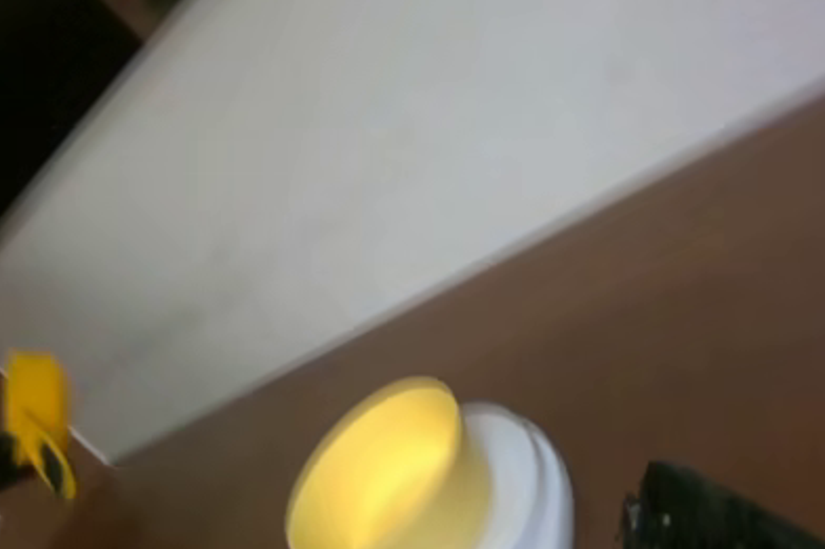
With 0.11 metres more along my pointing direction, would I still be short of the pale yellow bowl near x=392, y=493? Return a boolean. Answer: True
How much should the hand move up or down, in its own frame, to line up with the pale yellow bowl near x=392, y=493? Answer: Down: 0.239 metres.
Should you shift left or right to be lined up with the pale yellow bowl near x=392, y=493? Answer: Right.
